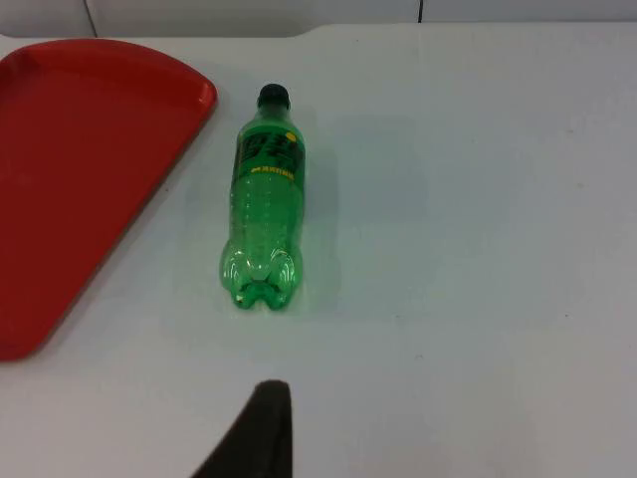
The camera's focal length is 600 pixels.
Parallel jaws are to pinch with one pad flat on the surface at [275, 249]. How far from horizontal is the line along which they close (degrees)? approximately 69°
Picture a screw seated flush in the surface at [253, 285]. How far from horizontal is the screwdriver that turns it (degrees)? approximately 10°
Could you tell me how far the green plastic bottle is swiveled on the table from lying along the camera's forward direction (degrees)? approximately 3°
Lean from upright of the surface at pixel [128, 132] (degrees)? approximately 89°
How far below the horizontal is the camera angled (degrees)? approximately 49°
